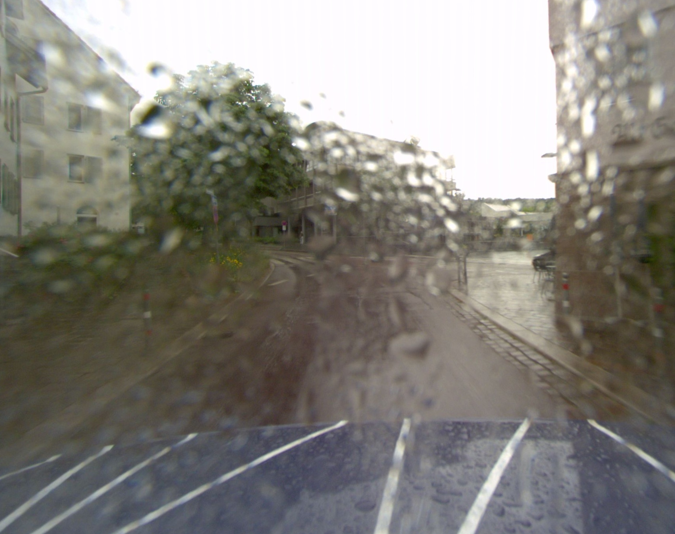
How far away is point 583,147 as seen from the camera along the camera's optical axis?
18.1 feet

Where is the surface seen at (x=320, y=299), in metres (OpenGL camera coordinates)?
(-0.39, -0.91, -10.64)

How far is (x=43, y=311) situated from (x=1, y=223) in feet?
21.3

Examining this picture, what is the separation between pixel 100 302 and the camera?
30.7ft

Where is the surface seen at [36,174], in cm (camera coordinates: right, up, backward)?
(-1632, 531, -2347)

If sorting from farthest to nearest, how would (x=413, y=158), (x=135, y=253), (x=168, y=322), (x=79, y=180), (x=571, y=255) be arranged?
1. (x=413, y=158)
2. (x=79, y=180)
3. (x=135, y=253)
4. (x=168, y=322)
5. (x=571, y=255)

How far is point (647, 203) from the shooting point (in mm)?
4799

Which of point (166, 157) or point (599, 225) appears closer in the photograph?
point (599, 225)

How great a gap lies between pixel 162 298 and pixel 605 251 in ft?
35.0

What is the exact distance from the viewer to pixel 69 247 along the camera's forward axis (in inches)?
384

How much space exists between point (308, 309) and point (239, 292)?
11.2ft

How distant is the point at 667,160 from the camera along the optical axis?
4.59m

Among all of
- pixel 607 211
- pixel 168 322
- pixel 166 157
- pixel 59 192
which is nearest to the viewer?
pixel 607 211

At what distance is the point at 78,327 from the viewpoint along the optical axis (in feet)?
29.0

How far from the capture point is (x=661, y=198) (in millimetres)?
4636

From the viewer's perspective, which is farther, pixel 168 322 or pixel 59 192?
pixel 59 192

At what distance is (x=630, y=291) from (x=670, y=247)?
1.29 meters

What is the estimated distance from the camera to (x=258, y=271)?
579 inches

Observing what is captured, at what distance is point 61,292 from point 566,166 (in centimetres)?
1050

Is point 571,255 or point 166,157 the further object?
point 166,157

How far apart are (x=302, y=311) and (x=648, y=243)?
23.2 ft

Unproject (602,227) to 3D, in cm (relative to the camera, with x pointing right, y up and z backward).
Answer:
(452, 64, -534)

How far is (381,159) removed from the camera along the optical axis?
4729 cm
